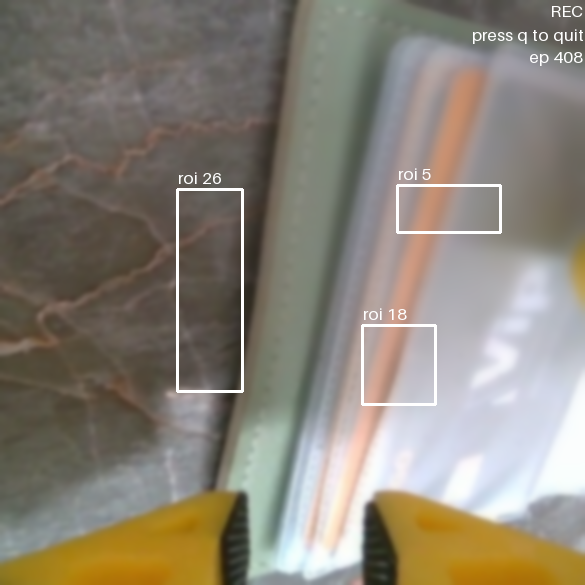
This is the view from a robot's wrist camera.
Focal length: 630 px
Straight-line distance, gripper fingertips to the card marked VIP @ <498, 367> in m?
Distance is 0.06 m.
